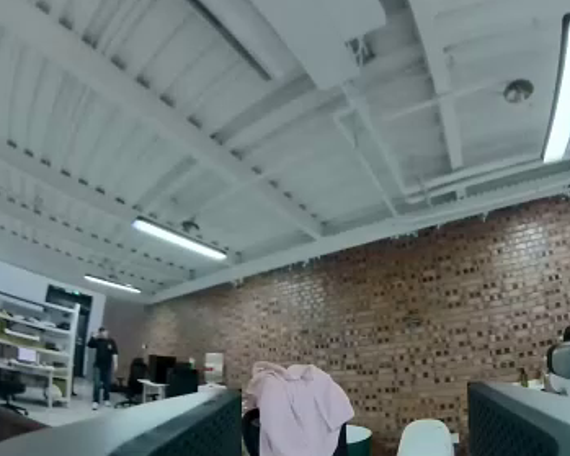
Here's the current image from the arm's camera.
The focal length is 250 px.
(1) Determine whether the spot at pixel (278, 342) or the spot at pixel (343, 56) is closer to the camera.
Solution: spot at pixel (343, 56)
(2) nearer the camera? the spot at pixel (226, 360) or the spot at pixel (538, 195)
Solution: spot at pixel (538, 195)
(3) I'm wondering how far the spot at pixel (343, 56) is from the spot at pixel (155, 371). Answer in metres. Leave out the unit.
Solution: 4.99
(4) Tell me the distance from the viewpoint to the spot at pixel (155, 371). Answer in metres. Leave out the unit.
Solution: 3.86
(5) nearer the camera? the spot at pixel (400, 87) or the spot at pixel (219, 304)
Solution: spot at pixel (400, 87)
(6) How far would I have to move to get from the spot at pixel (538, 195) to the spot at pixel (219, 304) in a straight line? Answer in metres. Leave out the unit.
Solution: 4.59
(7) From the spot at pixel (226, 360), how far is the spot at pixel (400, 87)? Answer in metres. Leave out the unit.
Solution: 3.93
